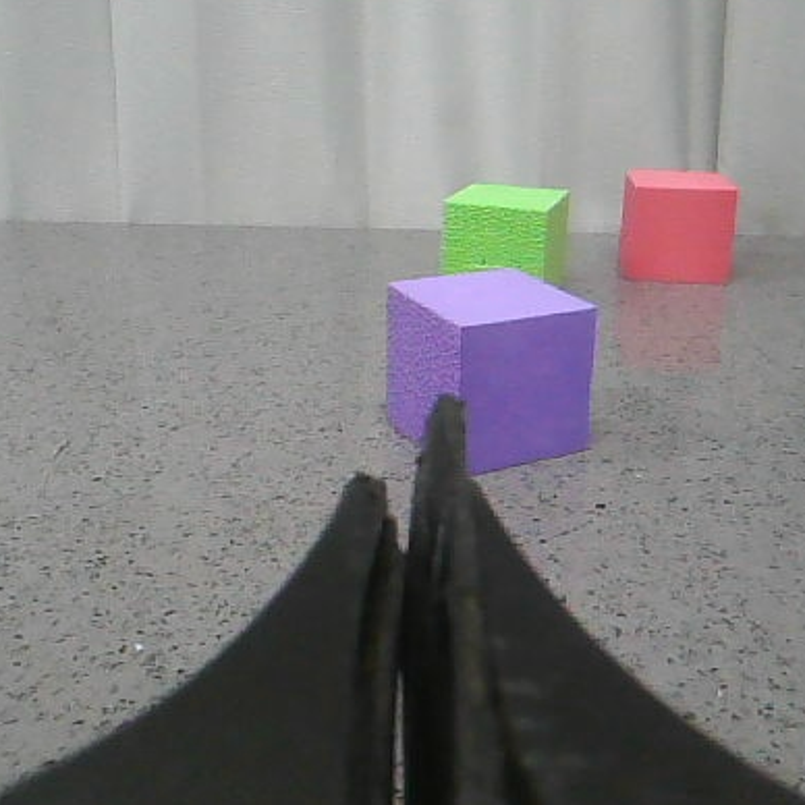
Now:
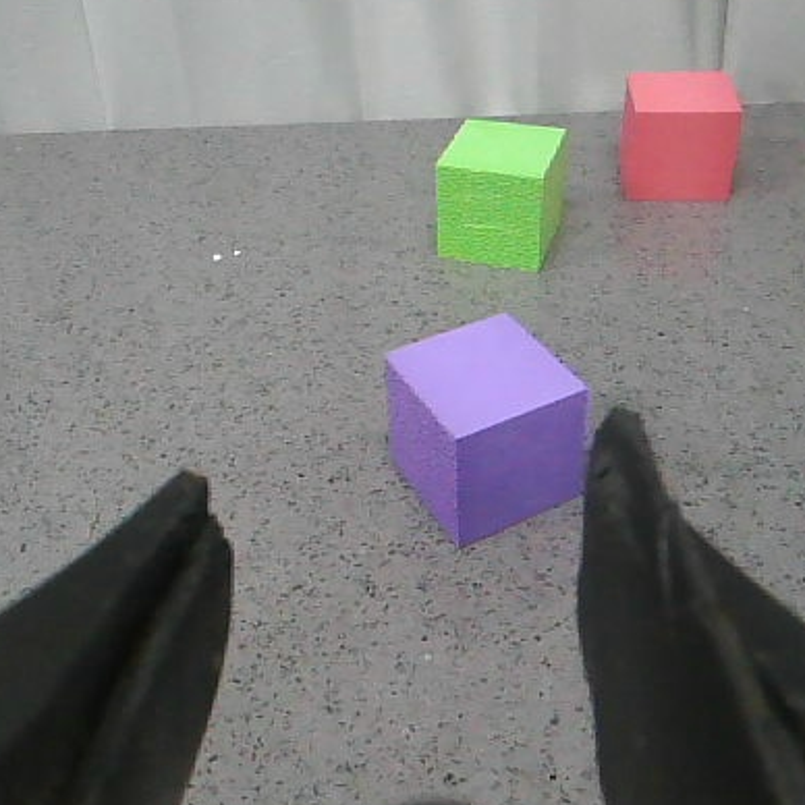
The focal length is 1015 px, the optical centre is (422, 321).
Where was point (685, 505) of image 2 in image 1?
[701, 460]
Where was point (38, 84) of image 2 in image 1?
[61, 171]
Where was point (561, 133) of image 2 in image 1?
[564, 192]
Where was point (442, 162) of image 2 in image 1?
[449, 203]
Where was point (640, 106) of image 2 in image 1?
[639, 184]
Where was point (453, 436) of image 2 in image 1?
[457, 326]
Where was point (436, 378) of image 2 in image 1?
[441, 296]
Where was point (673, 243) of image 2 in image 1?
[675, 305]
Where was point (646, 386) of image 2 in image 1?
[653, 386]
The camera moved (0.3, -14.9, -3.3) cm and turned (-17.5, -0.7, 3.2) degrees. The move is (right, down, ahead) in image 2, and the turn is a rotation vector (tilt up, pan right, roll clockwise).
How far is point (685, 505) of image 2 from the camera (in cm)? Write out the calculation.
Match in image 1: (701, 460)
Lens distortion: small
Without the rotation = (701, 460) rotated by (17.5, 0.7, -3.2) degrees = (715, 131)
Shift in y = 131 - 505 = -374 px
Pixels from centre = 131 - 321 = -190 px
Depth = (focal length · move down - pixels from centre · move ahead) / shift = (1015 · (-14.9) - (-190) · (-3.3)) / (-374) = (-15123.5 - 627) / (-374) = -15750.5 / (-374) = 42.1 cm
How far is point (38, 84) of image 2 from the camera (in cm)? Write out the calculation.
Match in image 1: (61, 171)
Lens distortion: small
Without the rotation = (61, 171) rotated by (17.5, 0.7, -3.2) degrees = (23, -147)
Shift in y = -147 - 84 = -231 px
Pixels from centre = -147 - 321 = -468 px
Depth = (focal length · move down - pixels from centre · move ahead) / shift = (1015 · (-14.9) - (-468) · (-3.3)) / (-231) = (-15123.5 - 1544.4) / (-231) = -16667.9 / (-231) = 72.2 cm
